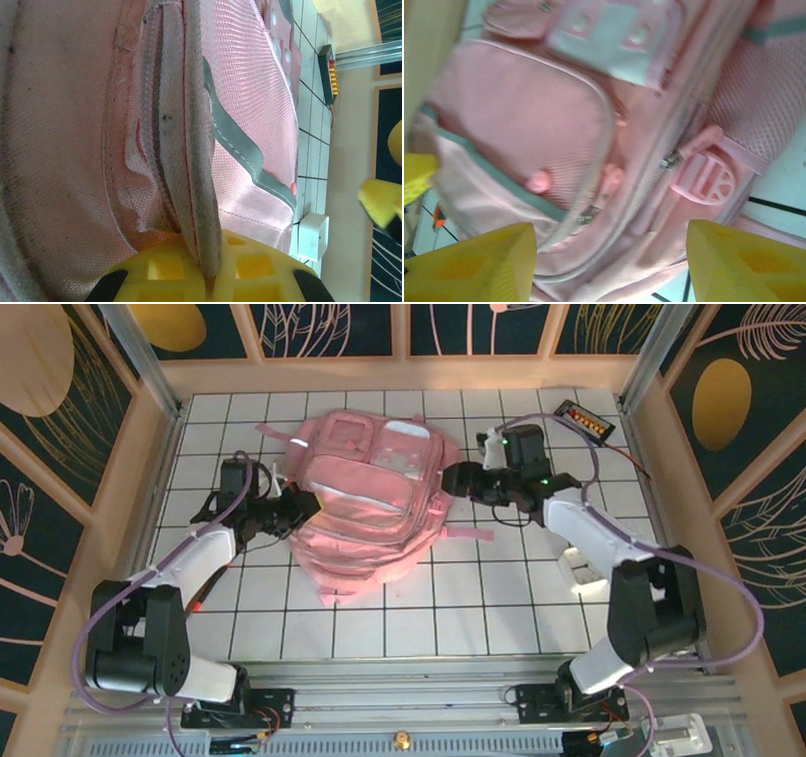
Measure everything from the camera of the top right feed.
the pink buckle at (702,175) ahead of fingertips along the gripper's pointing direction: 0.086 m
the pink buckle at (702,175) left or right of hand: right
